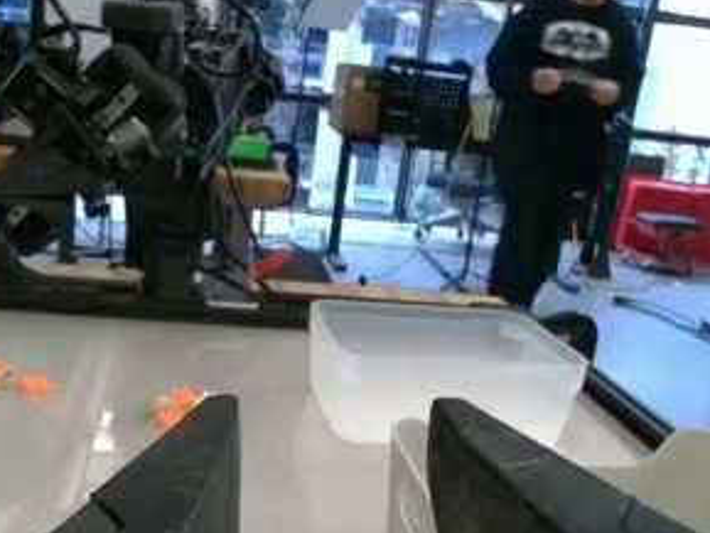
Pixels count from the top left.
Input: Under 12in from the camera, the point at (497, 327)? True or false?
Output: false
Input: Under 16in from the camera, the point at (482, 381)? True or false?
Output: false
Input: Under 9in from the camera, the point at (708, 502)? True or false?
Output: false
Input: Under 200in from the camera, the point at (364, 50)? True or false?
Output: true
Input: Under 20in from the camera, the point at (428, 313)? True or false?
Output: false
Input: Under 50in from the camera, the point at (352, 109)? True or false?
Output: false
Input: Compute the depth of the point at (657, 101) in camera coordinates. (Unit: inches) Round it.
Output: 161in
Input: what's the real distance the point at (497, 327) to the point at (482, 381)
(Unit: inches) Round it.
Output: 6in
